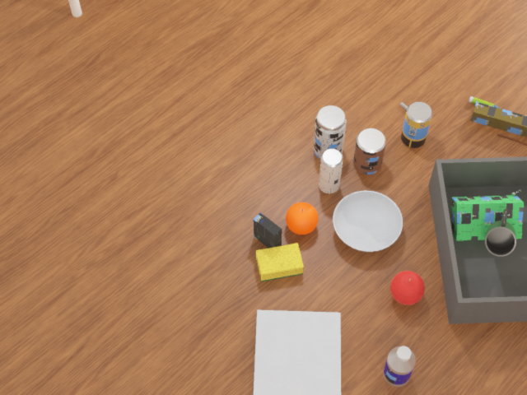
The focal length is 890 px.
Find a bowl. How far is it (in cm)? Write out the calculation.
Pixel: (367, 220)
Opposite edges: (333, 221), (402, 221)
Span in pixels = 402 − 333 = 69 px
Actual span ≈ 16.9 cm
Distance = focal length × actual span ÷ span in pixels = 890 × 16.9 ÷ 69 = 218.0 cm
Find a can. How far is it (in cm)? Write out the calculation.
Pixel: (330, 170)
Opposite edges: (320, 170), (341, 172)
Span in pixels = √((341 − 320)² + (172 − 170)²) = 21 px
Actual span ≈ 5.0 cm
Distance = focal length × actual span ÷ span in pixels = 890 × 5.0 ÷ 21 = 211.9 cm
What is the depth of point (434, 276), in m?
2.140
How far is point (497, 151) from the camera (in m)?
2.322
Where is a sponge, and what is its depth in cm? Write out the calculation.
Pixel: (279, 262)
Opposite edges: (258, 266), (300, 258)
Span in pixels = √((300 − 258)² + (266 − 258)²) = 43 px
Actual span ≈ 10.2 cm
Distance = focal length × actual span ÷ span in pixels = 890 × 10.2 ÷ 43 = 211.1 cm
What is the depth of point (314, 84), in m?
2.439
